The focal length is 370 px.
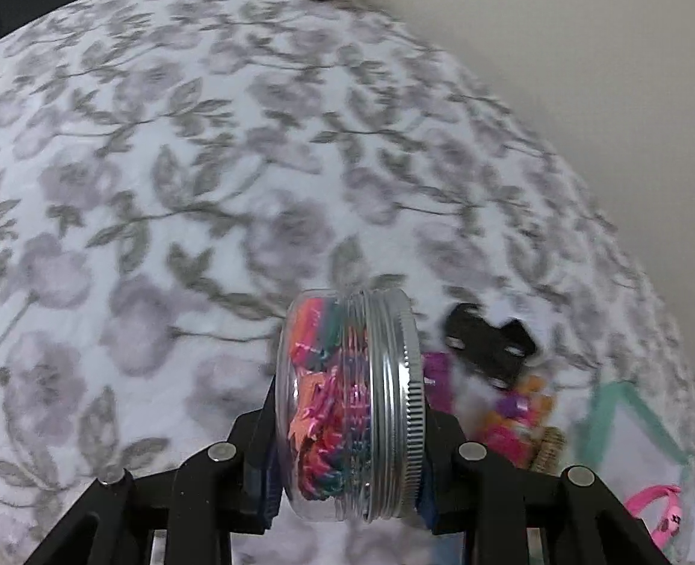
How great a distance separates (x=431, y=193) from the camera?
0.316 metres

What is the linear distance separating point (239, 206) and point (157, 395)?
0.457 feet

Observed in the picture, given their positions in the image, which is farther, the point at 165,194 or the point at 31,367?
the point at 165,194

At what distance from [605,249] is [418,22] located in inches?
16.93

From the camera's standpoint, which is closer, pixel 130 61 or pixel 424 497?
pixel 424 497

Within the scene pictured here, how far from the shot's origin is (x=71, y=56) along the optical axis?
0.257 metres

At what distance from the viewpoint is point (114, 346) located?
19.0 centimetres

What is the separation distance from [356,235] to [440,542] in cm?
22.6

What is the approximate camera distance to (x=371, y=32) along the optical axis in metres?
0.410

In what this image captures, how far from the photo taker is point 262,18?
35.8cm

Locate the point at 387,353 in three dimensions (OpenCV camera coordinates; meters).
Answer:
(0.009, 0.016, 0.085)

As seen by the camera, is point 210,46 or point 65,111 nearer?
point 65,111

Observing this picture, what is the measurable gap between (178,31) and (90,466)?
0.420m

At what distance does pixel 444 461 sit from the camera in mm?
75

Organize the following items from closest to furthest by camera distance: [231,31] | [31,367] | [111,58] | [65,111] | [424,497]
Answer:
[424,497], [31,367], [65,111], [111,58], [231,31]

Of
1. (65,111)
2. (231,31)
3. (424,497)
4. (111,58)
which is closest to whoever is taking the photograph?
(424,497)

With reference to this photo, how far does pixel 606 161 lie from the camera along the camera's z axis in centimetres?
40.2

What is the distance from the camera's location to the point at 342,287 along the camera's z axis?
0.834 ft

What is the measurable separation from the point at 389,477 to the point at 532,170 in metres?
0.419

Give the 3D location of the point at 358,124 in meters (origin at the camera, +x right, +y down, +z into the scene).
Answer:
(0.010, -0.146, 0.323)

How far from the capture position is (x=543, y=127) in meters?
0.441

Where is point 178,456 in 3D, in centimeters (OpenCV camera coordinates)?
(-9.7, 10.0, 18.0)

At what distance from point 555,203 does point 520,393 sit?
252 millimetres
